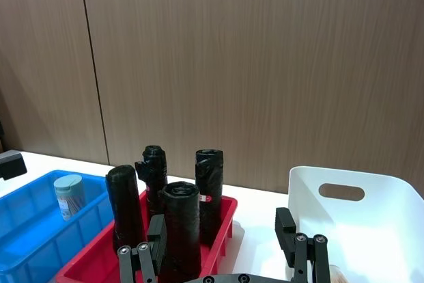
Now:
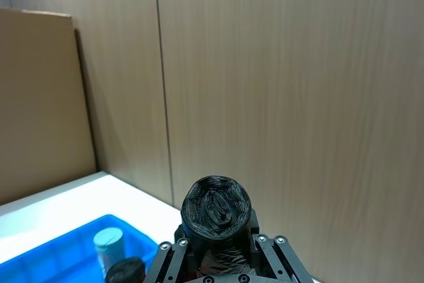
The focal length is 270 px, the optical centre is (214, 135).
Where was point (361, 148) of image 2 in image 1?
[262, 82]
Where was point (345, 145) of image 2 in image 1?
[252, 81]
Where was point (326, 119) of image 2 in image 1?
[238, 64]
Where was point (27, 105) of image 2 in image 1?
out of view
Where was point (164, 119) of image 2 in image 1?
[94, 81]
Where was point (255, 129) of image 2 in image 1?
[186, 79]
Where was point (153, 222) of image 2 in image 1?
hidden
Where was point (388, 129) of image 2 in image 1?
[277, 66]
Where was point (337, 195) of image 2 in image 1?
[249, 118]
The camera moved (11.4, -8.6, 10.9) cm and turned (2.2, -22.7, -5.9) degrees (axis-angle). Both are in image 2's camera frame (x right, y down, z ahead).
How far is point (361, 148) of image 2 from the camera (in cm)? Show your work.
Same point in image 1: (262, 82)
Lens distortion: small
Without the rotation = (262, 82) rotated by (-2.2, 22.7, 5.9) degrees = (393, 97)
Parallax in y = 97 − 148 = -51 px
Pixels from centre = 97 − 135 = -38 px
Depth = (focal length × move down − pixels from centre × move ahead) / parallax = (270 × (-8.6) − (-38) × 10.9) / (-51) = (-2322 − (-414.2)) / (-51) = -1907.8 / (-51) = 37.4 cm
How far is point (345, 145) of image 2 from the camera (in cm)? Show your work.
Same point in image 1: (252, 81)
Lens distortion: small
Without the rotation = (252, 81) rotated by (-2.2, 22.7, 5.9) degrees = (380, 95)
Parallax in y = 95 − 145 = -50 px
Pixels from centre = 95 − 135 = -40 px
Depth = (focal length × move down − pixels from centre × move ahead) / parallax = (270 × (-8.6) − (-40) × 10.9) / (-50) = (-2322 − (-436)) / (-50) = -1886 / (-50) = 37.7 cm
